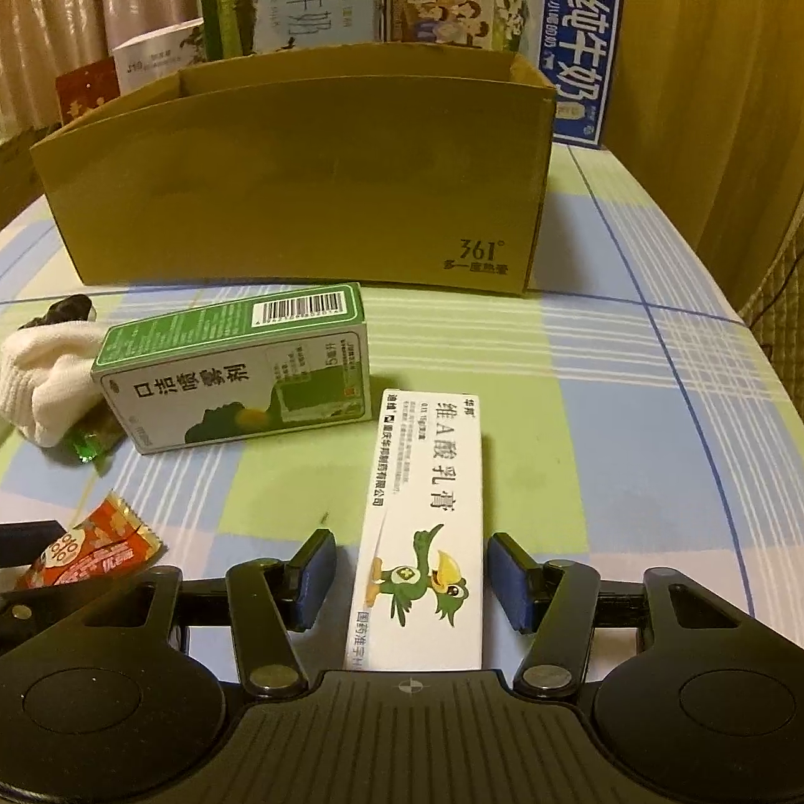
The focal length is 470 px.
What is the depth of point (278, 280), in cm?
28.4
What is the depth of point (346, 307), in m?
0.175
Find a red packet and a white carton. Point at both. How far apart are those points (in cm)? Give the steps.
Red packet: at (111, 543), depth ≈ 15.6 cm
White carton: at (416, 616), depth ≈ 11.7 cm
Difference across the image ≈ 12.2 cm
Depth difference = 15.6 − 11.7 = 3.9 cm
Total distance = √(difference across the image² + depth difference²) = √(12.2² + 3.9²) = 12.8 cm
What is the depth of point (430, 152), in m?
0.203
